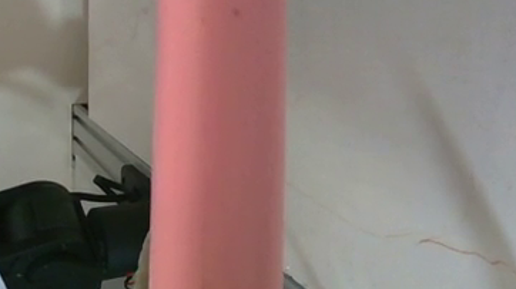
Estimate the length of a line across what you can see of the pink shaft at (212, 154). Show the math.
Actual size ≈ 1.3 cm
Edge pixels: (155, 153), (283, 156)
Apparent size = √((283 − 155)² + (156 − 153)²) = 128 px
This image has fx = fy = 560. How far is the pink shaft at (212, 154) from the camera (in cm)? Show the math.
Distance = focal length × actual size ÷ apparent size = 560 × 1.3 ÷ 128 = 5.7 cm
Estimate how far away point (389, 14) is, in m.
0.252
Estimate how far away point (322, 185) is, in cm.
30.5
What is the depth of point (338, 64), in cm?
28.5
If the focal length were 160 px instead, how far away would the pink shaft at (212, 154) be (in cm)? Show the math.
Distance = focal length × actual size ÷ apparent size = 160 × 1.3 ÷ 128 = 1.6 cm
